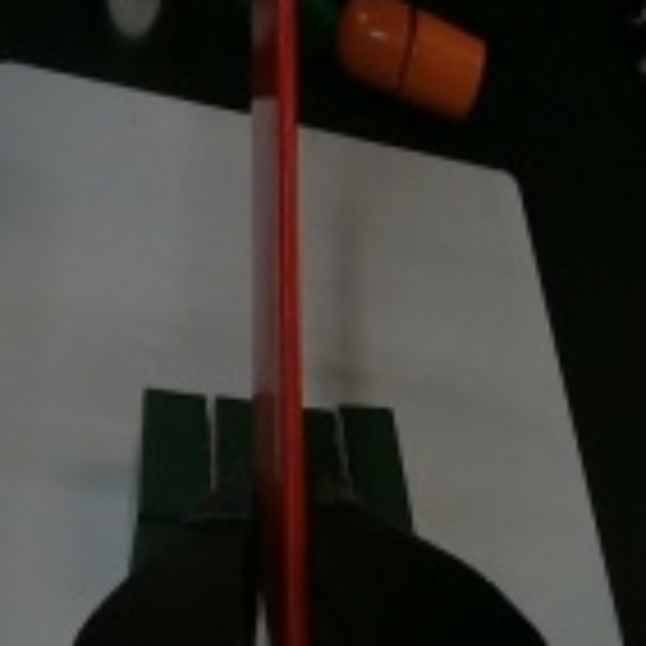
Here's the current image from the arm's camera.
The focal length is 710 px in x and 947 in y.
Operator: distance camera the white board seen at (75, 332)
Give it in meters.
Robot: 0.26 m
Operator: Along the viewing direction, how far away is the spot at pixel (501, 520) in meters?
Robot: 0.27 m
Operator: Which is more close to camera, the spot at pixel (309, 57) or the spot at pixel (107, 368)?
Robot: the spot at pixel (107, 368)
